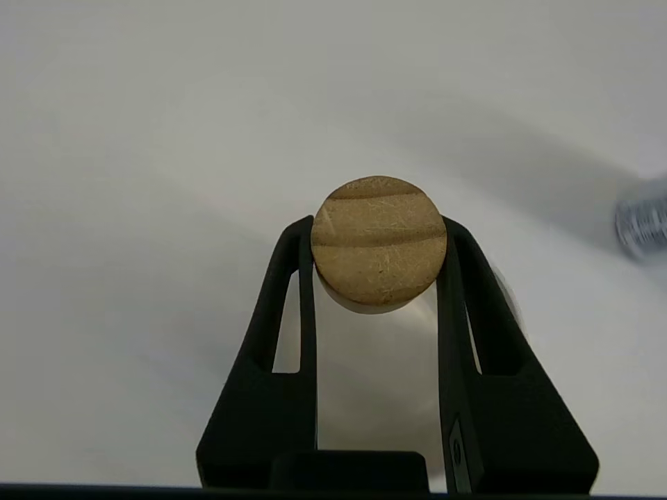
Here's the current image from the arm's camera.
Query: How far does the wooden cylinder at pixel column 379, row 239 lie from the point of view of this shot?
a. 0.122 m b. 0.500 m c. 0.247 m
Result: a
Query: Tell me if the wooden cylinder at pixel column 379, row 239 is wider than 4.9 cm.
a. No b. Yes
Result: a
